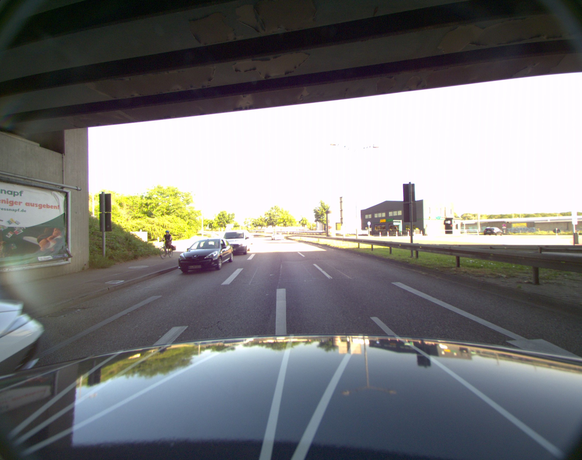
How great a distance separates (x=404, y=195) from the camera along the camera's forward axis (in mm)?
9528

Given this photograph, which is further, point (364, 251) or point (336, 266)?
point (364, 251)

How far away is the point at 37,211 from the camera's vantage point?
669 centimetres

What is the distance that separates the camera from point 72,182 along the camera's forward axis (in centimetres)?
788

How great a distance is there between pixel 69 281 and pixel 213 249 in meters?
4.96

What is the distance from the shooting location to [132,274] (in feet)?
26.9

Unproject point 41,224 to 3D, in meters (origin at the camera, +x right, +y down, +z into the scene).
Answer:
(-8.35, -0.27, 6.80)

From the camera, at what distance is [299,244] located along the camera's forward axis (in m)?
25.6

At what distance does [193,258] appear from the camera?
8421mm

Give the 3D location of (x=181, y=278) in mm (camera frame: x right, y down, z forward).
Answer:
(-4453, 1848, 8255)

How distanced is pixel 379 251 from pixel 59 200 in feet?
51.1

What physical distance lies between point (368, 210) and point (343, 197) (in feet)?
113

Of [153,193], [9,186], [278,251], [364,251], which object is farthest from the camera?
[153,193]

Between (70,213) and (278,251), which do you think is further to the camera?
(278,251)

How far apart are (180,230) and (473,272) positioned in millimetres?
49507

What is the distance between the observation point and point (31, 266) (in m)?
6.47

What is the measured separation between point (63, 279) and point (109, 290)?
10.2 ft

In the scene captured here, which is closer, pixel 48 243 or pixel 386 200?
pixel 48 243

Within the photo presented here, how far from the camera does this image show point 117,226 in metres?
14.4

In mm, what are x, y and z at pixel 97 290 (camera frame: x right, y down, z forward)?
(-5739, 1721, 6037)

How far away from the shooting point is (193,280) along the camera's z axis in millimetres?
7683

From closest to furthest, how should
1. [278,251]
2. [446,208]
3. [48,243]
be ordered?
[48,243] → [278,251] → [446,208]

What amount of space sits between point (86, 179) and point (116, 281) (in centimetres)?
479
